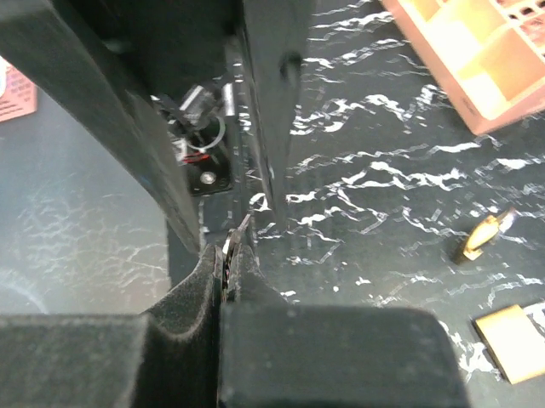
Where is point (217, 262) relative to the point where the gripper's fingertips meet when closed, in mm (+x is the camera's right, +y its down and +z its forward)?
(0, -1, -31)

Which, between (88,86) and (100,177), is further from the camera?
(100,177)

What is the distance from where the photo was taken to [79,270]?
1.787ft

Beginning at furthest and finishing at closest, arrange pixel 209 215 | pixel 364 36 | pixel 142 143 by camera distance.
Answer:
pixel 364 36 > pixel 209 215 > pixel 142 143

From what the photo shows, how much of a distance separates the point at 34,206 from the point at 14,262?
9.6 centimetres

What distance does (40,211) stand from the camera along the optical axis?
595 mm

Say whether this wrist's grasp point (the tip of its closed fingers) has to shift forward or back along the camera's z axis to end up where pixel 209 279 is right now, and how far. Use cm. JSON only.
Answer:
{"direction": "back", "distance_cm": 4.8}

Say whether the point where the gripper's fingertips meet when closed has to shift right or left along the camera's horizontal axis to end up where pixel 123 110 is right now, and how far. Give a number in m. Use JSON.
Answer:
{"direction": "left", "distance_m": 0.030}

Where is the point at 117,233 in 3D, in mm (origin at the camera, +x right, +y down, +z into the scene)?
(-240, 45, 554)

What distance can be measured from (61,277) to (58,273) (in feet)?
0.033

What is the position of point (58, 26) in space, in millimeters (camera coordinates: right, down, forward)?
(-53, -44, 88)

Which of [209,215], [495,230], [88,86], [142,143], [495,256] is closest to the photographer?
[88,86]

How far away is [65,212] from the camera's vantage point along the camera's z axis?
0.584m

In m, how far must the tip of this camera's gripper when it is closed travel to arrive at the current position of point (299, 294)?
0.349

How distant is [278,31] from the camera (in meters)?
0.106

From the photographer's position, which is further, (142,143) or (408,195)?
(408,195)

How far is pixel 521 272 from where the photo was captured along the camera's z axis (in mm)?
447

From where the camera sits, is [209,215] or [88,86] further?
[209,215]

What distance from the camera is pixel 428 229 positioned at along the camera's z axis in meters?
0.480

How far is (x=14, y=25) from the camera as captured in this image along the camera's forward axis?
0.274 feet

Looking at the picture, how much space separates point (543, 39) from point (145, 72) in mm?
585

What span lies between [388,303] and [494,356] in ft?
0.391

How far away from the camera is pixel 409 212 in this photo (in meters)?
0.491

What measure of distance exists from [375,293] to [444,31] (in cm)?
38.5

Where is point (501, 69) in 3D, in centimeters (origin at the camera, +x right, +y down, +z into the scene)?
(29.9, -17.6, 49.9)

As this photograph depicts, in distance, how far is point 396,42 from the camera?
580 mm

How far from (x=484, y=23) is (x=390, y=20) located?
144mm
